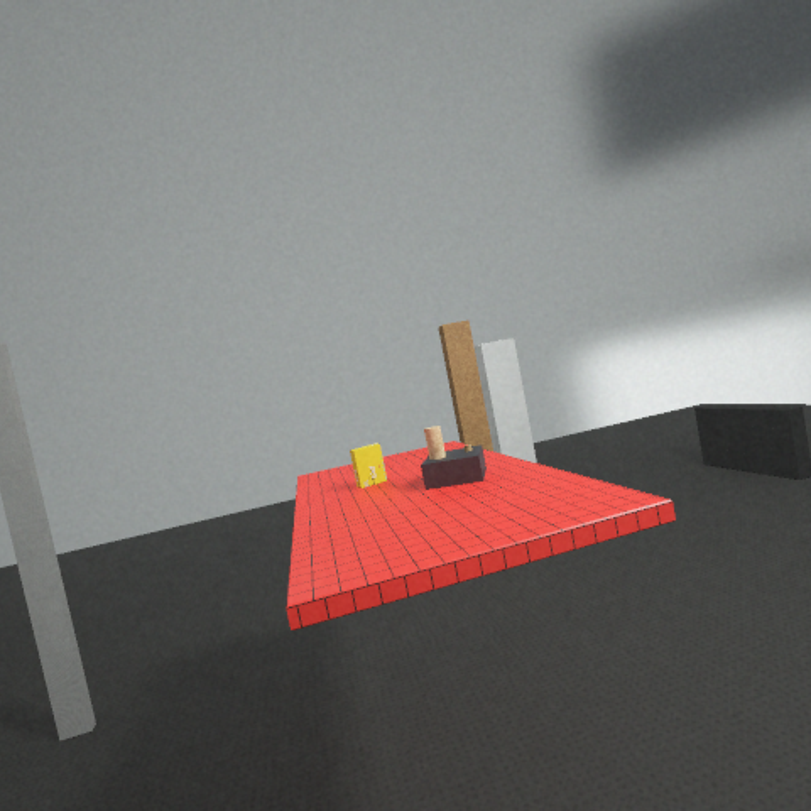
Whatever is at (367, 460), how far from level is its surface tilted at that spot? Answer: 90°
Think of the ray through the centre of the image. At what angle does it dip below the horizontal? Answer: 3°
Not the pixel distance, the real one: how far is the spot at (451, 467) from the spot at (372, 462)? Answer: 9.6 in
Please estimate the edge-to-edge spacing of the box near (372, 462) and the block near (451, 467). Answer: 4.8 in
